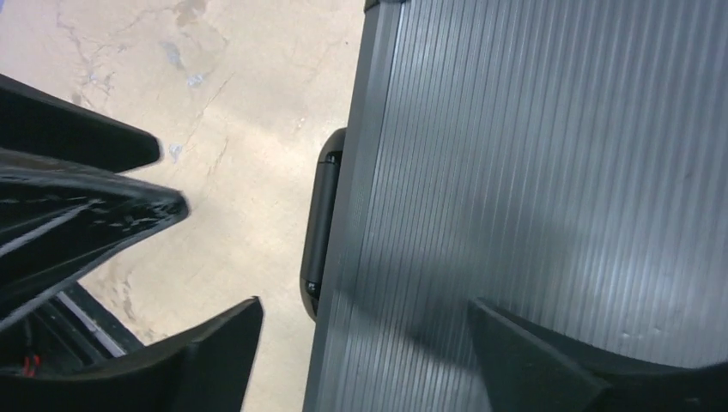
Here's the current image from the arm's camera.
Laterally, the handle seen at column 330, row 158 lies away from the gripper tips by 25 mm to the left.
In the gripper's forward direction, the gap from the tips to the handle measures 143 mm.
